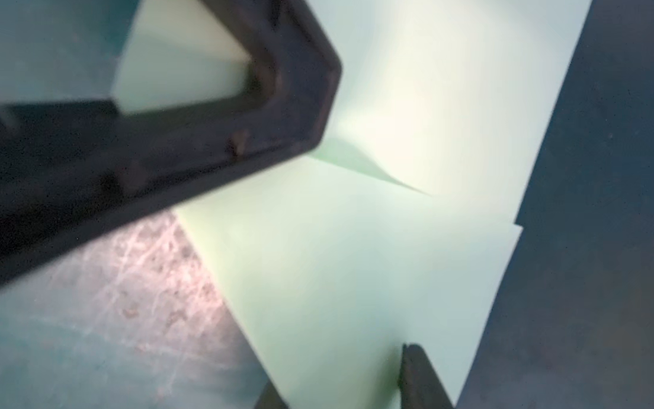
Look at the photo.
**Question:** please estimate depth for the paper at 415,62
A) 95 millimetres B) 187 millimetres C) 368 millimetres
**Answer:** A

**Question:** Estimate the camera's range to the spot at 383,401.
A) 114 millimetres B) 56 millimetres
**Answer:** A

**Question:** Depth estimate for the spot at 215,259, please.
A) 53 millimetres B) 76 millimetres C) 155 millimetres D) 108 millimetres
**Answer:** D

**Question:** distance from camera to the spot at 242,307?
A) 24 millimetres B) 111 millimetres C) 11 millimetres D) 52 millimetres
**Answer:** B

**Question:** Depth reading at the spot at 614,141?
A) 65 millimetres B) 102 millimetres C) 41 millimetres D) 26 millimetres
**Answer:** B

**Question:** What's the camera depth reading for the spot at 266,310?
A) 215 millimetres B) 420 millimetres C) 110 millimetres
**Answer:** C

**Question:** How far is the spot at 595,384 from where the picture was taken?
A) 242 millimetres B) 81 millimetres C) 117 millimetres D) 168 millimetres
**Answer:** C

